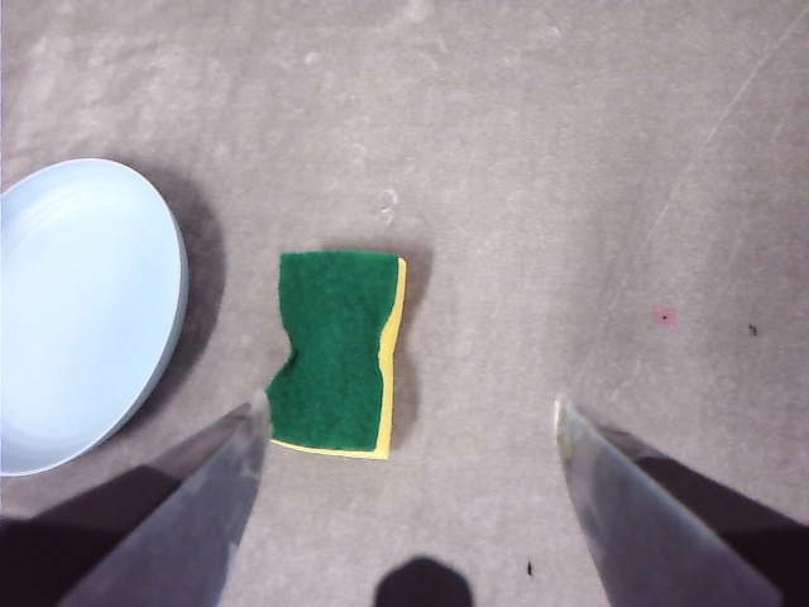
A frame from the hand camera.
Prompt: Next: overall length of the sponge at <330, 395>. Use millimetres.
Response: 100 millimetres.

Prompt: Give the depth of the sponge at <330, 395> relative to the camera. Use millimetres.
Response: 273 millimetres.

